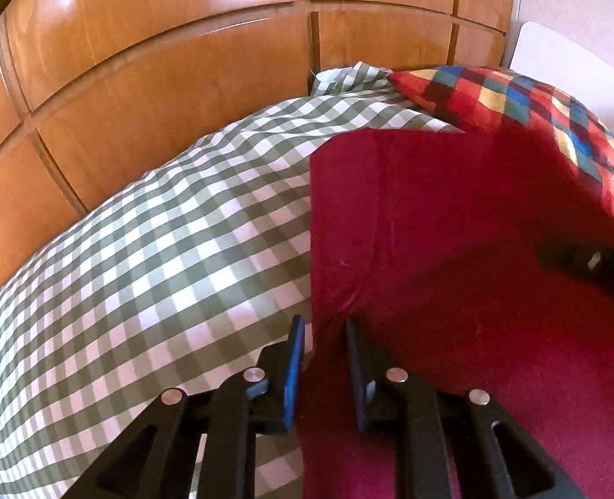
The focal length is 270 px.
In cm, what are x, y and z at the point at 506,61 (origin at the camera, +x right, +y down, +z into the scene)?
(62.4, -62.0, 52.6)

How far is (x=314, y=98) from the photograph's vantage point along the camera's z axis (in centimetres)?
28.8

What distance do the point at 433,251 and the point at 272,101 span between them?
325 millimetres

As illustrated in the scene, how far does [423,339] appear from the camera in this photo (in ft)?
0.365

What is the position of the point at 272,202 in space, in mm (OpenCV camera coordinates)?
(-26, -36, 201)

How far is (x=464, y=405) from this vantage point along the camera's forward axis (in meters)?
0.060

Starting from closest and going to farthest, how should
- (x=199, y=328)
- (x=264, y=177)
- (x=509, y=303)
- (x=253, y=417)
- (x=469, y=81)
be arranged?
(x=253, y=417) < (x=509, y=303) < (x=199, y=328) < (x=264, y=177) < (x=469, y=81)

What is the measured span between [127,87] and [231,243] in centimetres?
24.2

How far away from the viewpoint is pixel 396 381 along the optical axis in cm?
7.1

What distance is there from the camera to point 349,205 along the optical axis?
0.437 feet

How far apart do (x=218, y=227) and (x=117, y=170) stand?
0.217 m

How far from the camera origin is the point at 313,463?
8.5 centimetres

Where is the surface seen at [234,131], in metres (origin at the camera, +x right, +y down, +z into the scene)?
(-0.079, -0.126, 0.263)

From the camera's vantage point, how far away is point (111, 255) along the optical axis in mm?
186

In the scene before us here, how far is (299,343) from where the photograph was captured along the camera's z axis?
9.8 cm

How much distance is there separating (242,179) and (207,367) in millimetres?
152

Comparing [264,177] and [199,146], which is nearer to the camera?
[264,177]

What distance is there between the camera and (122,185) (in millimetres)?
291

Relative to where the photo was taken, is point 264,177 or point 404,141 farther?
point 264,177

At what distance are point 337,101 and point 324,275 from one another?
237 mm

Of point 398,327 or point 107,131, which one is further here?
point 107,131

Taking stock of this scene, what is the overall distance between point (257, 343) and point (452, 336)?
0.100m

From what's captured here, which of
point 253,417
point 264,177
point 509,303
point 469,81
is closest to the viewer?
point 253,417
